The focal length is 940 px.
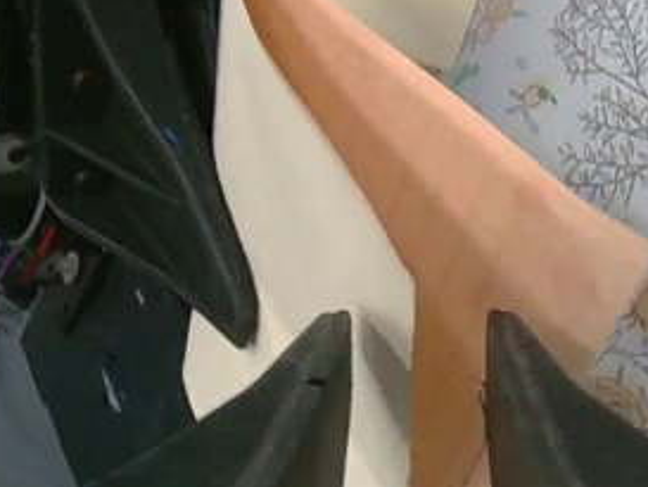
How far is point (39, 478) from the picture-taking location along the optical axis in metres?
0.554

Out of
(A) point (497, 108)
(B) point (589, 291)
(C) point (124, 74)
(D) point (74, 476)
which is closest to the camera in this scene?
(B) point (589, 291)

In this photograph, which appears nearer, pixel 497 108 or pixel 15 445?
pixel 497 108

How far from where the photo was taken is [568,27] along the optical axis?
1.018 ft

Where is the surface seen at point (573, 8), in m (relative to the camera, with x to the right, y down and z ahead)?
(0.085, -0.081, 0.310)

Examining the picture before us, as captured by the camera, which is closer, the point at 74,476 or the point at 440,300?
the point at 440,300

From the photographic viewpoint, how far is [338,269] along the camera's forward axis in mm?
182

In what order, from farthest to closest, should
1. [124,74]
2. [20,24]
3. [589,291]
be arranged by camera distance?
[20,24]
[124,74]
[589,291]

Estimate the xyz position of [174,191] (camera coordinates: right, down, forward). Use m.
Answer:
(-0.035, -0.013, 0.227)

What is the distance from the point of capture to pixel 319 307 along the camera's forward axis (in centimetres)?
19.2

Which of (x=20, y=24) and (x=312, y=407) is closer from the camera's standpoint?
(x=312, y=407)

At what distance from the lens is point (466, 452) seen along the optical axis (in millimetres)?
172

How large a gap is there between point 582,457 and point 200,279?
5.92 inches

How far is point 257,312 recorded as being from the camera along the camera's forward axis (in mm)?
220

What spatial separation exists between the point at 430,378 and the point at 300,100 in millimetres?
60

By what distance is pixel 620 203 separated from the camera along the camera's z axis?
28.2cm

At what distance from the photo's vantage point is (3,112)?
258 millimetres

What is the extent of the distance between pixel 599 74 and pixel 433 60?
0.081m

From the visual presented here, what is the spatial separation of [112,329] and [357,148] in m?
0.368

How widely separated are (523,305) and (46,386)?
1.516 ft

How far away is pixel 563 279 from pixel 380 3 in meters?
0.267

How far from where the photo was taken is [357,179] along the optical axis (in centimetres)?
17.9

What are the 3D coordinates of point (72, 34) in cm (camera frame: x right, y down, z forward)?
(-6.1, -5.1, 23.5)
